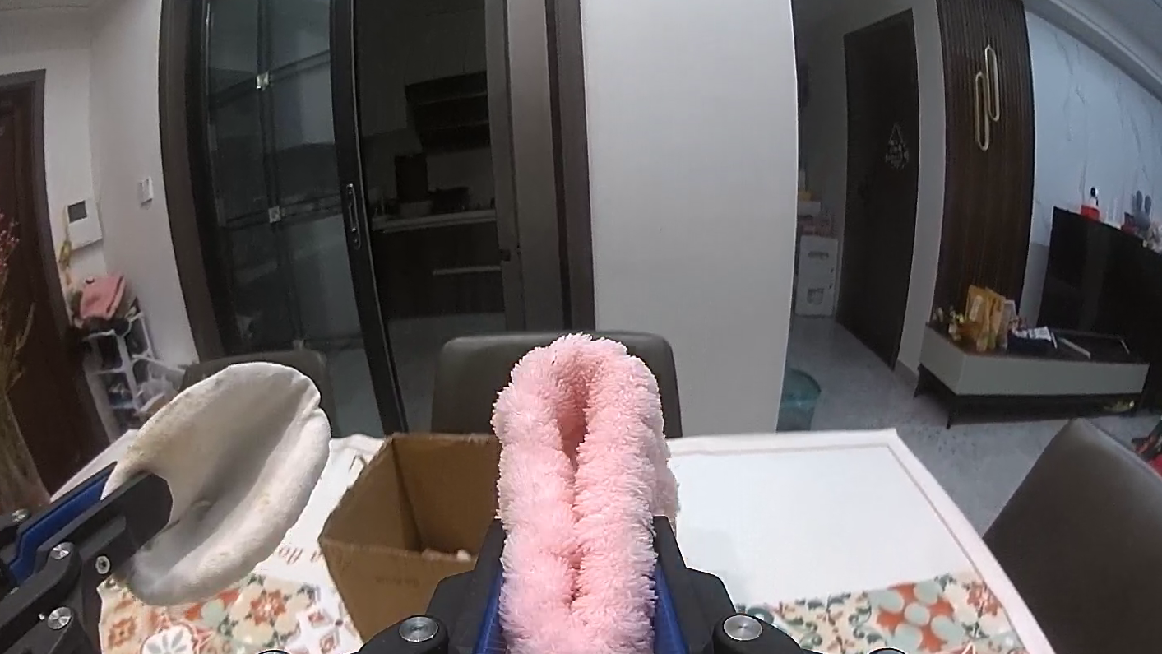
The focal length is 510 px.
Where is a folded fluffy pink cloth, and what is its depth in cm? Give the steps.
Pixel: (583, 517)
Opposite edges: (506, 530), (652, 522)
Size in pixels = sqrt((652 - 506)**2 + (530 - 522)**2) = 146 px
Actual size ~ 3.0 cm
Depth = focal length * actual size / size in pixels = 510 * 3.0 / 146 = 10.5 cm
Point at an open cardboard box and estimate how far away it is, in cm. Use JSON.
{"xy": [406, 533], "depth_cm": 43.5}
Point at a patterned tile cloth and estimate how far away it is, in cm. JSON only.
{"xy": [858, 640], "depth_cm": 35.6}
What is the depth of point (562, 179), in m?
1.30
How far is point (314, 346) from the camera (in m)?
1.70
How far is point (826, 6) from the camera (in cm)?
235.3
